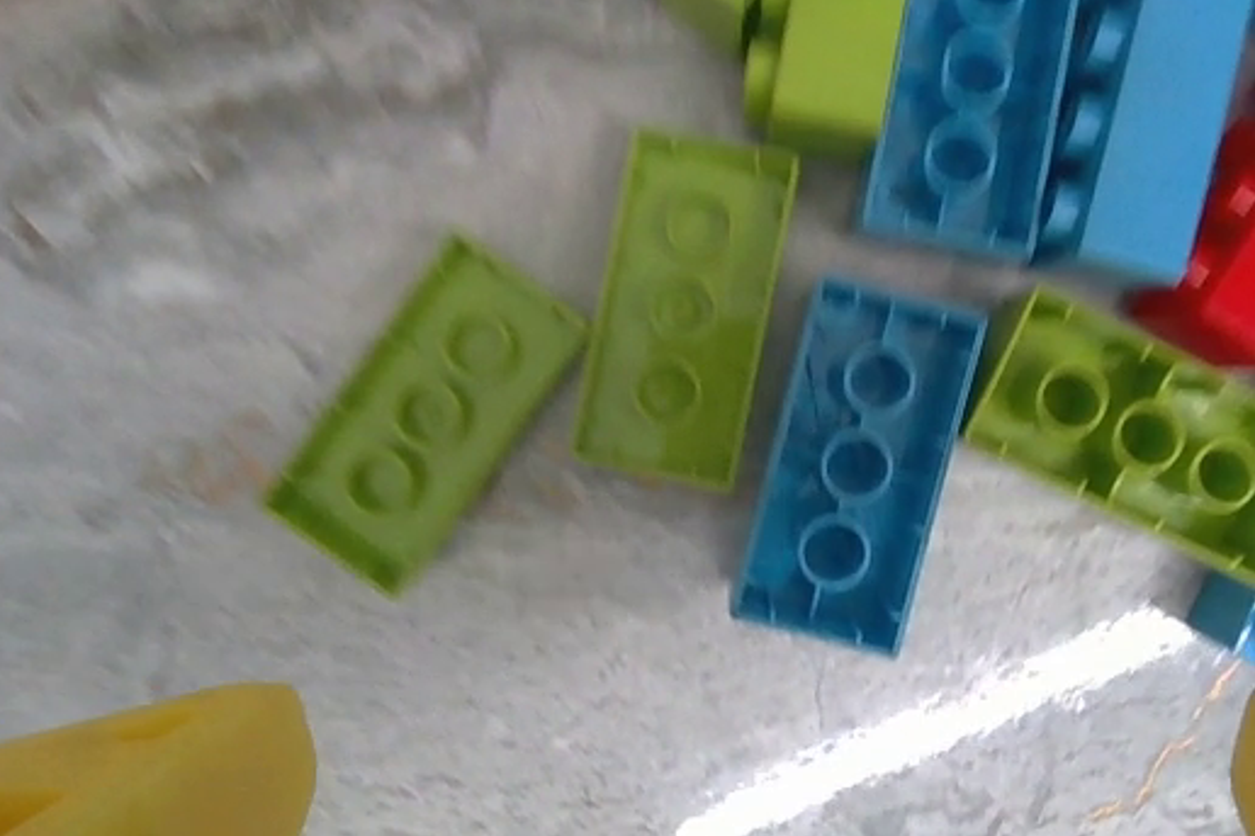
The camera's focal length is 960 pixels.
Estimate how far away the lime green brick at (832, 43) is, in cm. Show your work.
Actual size ≈ 2.5 cm
Edge pixels: (760, 29), (894, 55)
Apparent size = √((894 − 760)² + (55 − 29)²) = 136 px
Distance from the camera = focal length × actual size ÷ apparent size = 960 × 2.5 ÷ 136 = 17.6 cm
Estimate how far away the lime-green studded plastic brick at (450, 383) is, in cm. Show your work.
Actual size ≈ 6.3 cm
Edge pixels: (331, 551), (526, 278)
Apparent size = √((526 − 331)² + (551 − 278)²) = 335 px
Distance from the camera = focal length × actual size ÷ apparent size = 960 × 6.3 ÷ 335 = 18.1 cm
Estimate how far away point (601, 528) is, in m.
0.192
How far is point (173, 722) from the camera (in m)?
0.080
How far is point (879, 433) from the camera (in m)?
0.174
